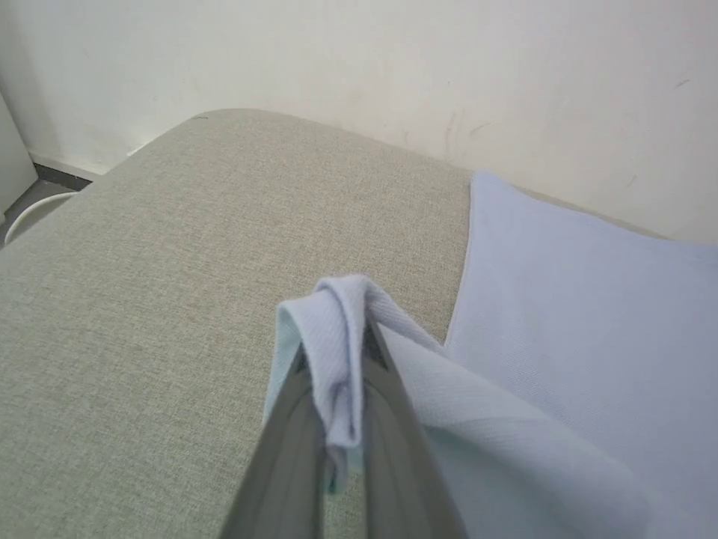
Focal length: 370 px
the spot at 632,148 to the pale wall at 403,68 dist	32.8 cm
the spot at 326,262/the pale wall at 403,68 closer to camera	the spot at 326,262
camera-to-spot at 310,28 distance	48.6 cm
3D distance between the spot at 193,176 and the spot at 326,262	14.5 cm
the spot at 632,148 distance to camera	48.3 cm
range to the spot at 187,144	33.9 cm
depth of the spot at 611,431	19.3 cm
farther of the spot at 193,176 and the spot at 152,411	the spot at 193,176
